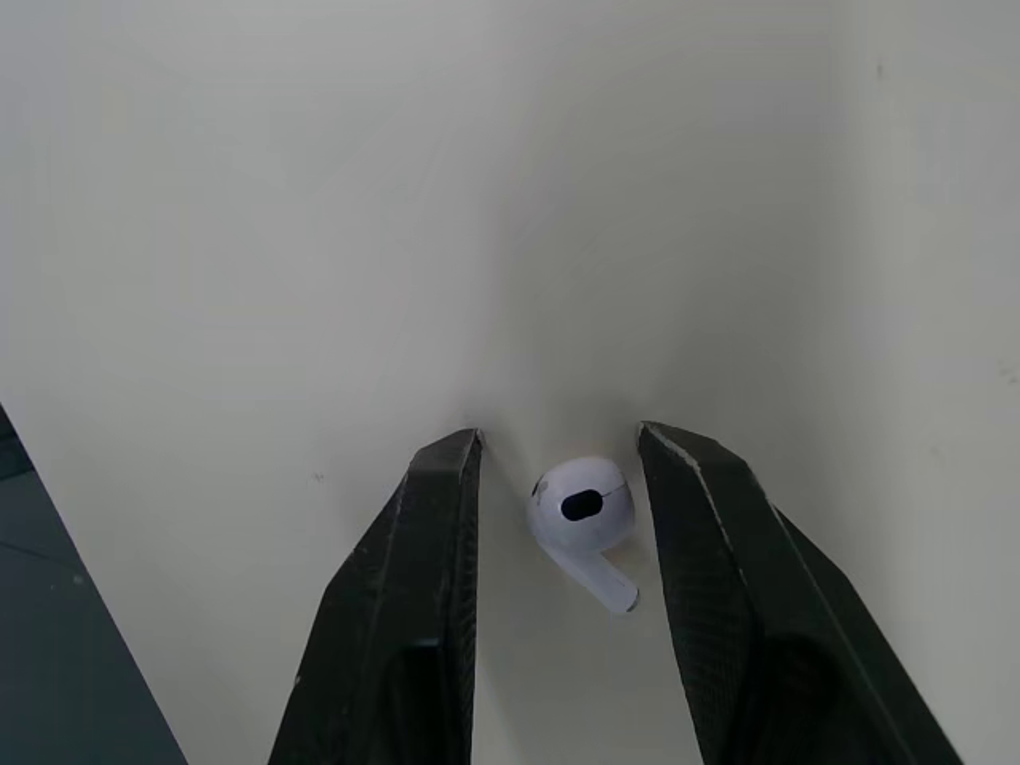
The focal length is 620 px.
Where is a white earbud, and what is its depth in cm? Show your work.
Location: (579, 506)
Edges: (577, 460), (585, 587)
Span in the image = sqrt((585 - 577)^2 + (587 - 460)^2) = 127 px
True span ≈ 2.2 cm
Depth = focal length * true span / span in the image = 620 * 2.2 / 127 = 10.7 cm
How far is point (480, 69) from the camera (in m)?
0.084
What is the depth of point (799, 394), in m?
0.100
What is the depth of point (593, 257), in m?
0.093
